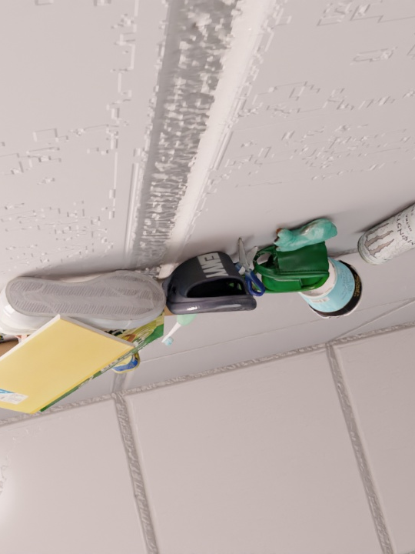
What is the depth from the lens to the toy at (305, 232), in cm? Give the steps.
Edge pixels: (274, 244), (336, 227)
True size across the line of sight ~ 9.0 cm
Size in the image = sqrt((336 - 274)**2 + (244 - 227)**2) = 64 px
Focal length ~ 710 px
Depth = focal length * true size / size in the image = 710 * 9.0 / 64 = 99.8 cm
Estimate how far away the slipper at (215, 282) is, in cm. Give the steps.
Edge pixels: (165, 295), (254, 296)
True size across the line of sight ~ 12.9 cm
Size in the image = sqrt((254 - 165)**2 + (296 - 295)**2) = 89 px
Depth = focal length * true size / size in the image = 710 * 12.9 / 89 = 102.9 cm
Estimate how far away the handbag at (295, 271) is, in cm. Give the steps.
Edge pixels: (252, 271), (329, 267)
True size across the line of sight ~ 11.9 cm
Size in the image = sqrt((329 - 252)**2 + (271 - 267)**2) = 77 px
Depth = focal length * true size / size in the image = 710 * 11.9 / 77 = 109.7 cm
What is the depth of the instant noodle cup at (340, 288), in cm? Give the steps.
Edge pixels: (355, 269), (316, 314)
True size across the line of sight ~ 10.3 cm
Size in the image = sqrt((355 - 316)**2 + (314 - 269)**2) = 60 px
Depth = focal length * true size / size in the image = 710 * 10.3 / 60 = 121.9 cm
